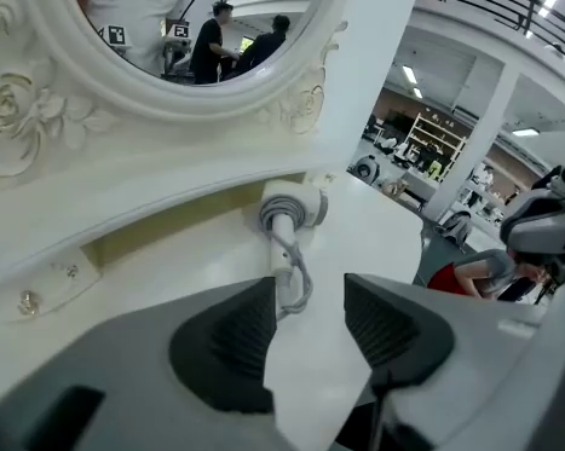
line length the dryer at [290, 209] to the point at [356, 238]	0.6ft
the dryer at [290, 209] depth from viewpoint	1.0ft
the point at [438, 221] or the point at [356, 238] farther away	the point at [438, 221]
